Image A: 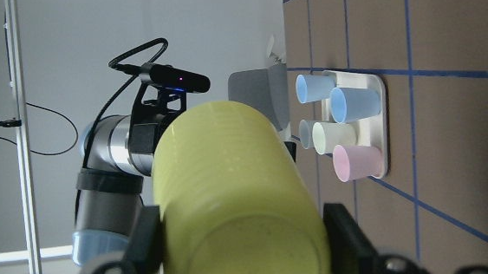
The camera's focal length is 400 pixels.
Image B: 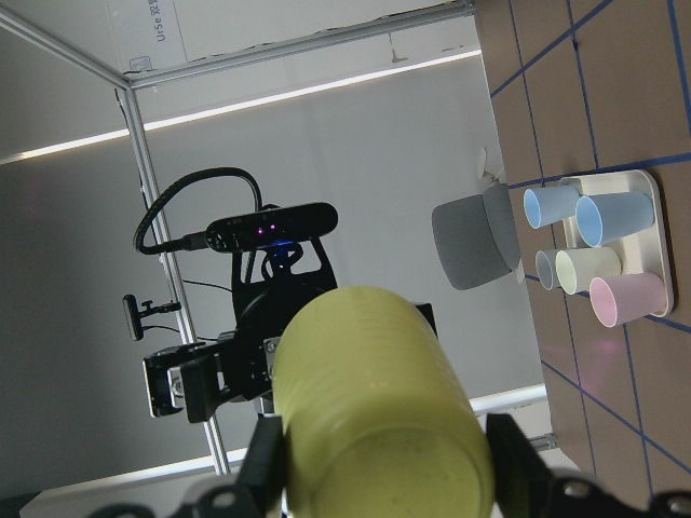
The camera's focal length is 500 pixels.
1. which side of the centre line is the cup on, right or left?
right
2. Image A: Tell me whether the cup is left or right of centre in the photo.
right
